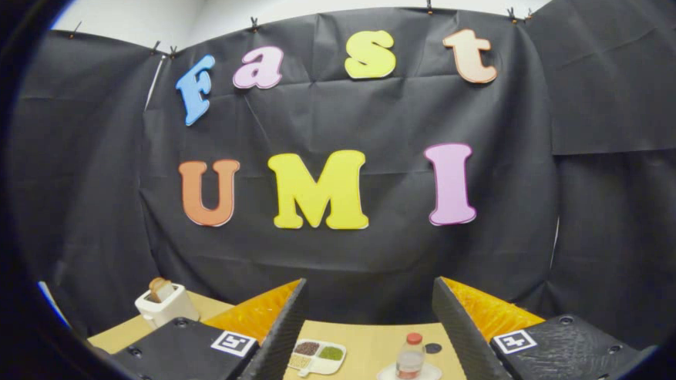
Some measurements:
Need depth of the point at (464, 251) from the camera.
a) 19 inches b) 30 inches
b) 30 inches

I need to know: is the point at (475, 149) nearer the camera than the point at (199, 30) is?
a) No b) Yes
b) Yes

Given the point at (387, 44) and the point at (581, 116), return the one closer to the camera.
a) the point at (581, 116) b) the point at (387, 44)
a) the point at (581, 116)

Measure the straight-line distance from the point at (581, 116) to the point at (475, 149).
a) 18 inches b) 33 inches
a) 18 inches

